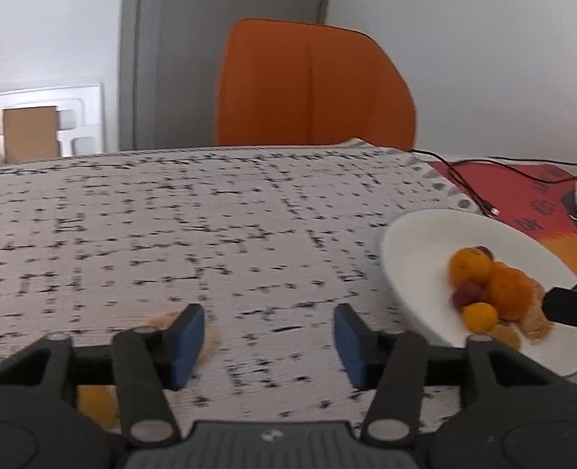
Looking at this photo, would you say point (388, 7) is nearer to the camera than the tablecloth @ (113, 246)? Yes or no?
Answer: no
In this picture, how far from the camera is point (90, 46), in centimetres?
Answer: 132.9 centimetres
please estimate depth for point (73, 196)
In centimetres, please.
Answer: 35.9 centimetres
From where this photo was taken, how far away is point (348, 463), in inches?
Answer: 2.1 inches
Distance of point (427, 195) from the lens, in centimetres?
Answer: 47.9 centimetres
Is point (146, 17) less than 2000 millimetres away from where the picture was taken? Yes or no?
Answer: yes
